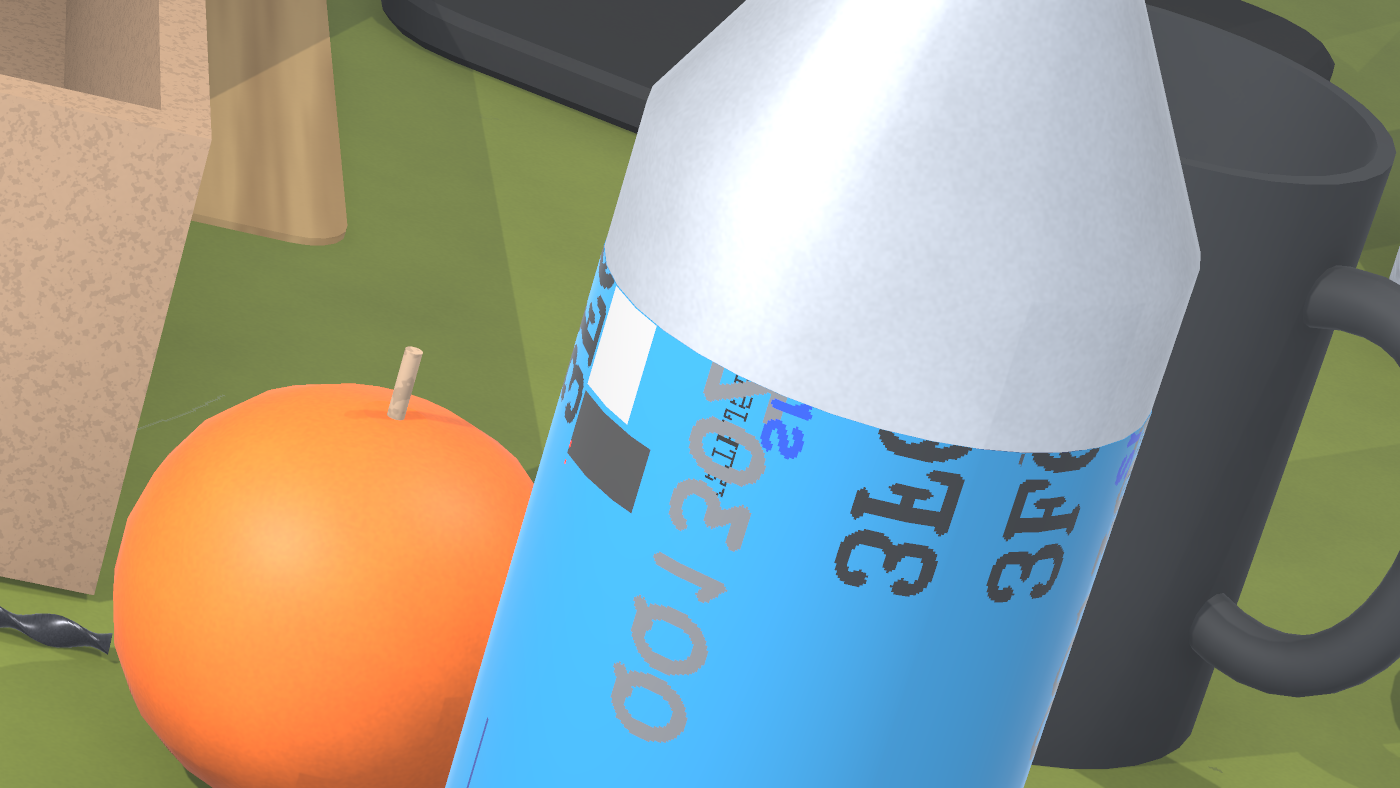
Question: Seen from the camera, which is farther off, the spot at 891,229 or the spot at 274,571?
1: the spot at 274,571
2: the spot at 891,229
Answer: 1

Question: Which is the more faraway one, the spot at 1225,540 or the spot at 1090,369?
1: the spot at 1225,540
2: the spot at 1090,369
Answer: 1

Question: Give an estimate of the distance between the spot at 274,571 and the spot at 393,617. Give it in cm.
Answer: 1.7 cm.

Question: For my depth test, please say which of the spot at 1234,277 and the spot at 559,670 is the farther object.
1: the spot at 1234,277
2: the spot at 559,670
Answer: 1

